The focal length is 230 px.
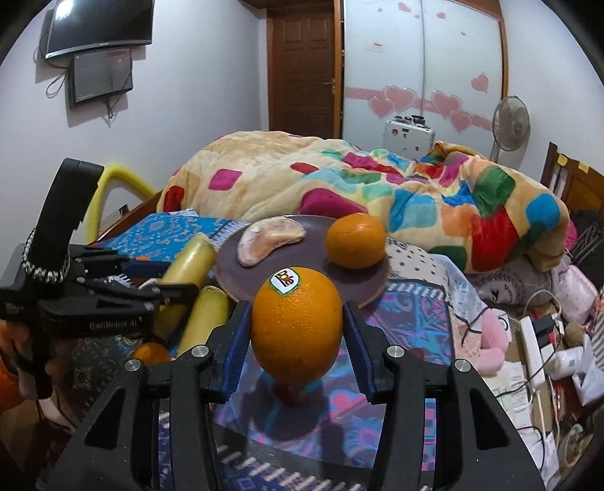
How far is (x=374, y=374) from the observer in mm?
66

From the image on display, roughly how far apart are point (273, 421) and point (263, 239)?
20.5 centimetres

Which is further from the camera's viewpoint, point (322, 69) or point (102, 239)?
point (322, 69)

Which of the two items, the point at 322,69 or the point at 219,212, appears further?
the point at 322,69

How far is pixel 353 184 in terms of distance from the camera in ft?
1.95

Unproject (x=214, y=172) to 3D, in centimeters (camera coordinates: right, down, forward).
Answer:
(-24.5, -23.7, 65.3)

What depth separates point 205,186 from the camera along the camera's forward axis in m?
0.64

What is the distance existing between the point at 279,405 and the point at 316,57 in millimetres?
2870

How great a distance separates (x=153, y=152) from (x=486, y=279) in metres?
1.77

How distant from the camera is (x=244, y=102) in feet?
6.93

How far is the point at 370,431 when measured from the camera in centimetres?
11.9

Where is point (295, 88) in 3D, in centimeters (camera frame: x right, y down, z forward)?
(-0.2, -186.7, 222.1)

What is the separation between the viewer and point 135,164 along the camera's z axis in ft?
3.70

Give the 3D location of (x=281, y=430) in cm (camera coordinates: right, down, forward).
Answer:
(-0.9, 12.3, 12.4)

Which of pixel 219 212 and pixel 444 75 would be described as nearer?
pixel 219 212

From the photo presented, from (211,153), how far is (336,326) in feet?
2.59

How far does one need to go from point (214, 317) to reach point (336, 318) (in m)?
0.11

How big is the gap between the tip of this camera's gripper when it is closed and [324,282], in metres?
0.03

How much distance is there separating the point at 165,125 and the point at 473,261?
5.853 ft

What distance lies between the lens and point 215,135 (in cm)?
184.0

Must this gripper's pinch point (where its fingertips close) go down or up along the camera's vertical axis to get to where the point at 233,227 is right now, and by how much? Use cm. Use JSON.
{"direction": "up", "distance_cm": 7.1}

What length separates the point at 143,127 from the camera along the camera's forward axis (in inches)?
42.95

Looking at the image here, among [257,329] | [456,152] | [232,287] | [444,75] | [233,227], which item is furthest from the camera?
[444,75]

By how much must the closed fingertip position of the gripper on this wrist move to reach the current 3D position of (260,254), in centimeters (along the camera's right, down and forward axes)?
(-4.2, -3.2, 14.3)

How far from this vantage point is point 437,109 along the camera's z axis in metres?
1.41

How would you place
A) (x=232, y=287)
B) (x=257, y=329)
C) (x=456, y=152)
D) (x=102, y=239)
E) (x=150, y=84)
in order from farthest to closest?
(x=150, y=84) → (x=456, y=152) → (x=102, y=239) → (x=232, y=287) → (x=257, y=329)

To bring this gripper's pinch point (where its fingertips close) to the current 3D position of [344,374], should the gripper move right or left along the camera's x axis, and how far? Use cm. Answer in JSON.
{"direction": "right", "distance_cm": 3.8}
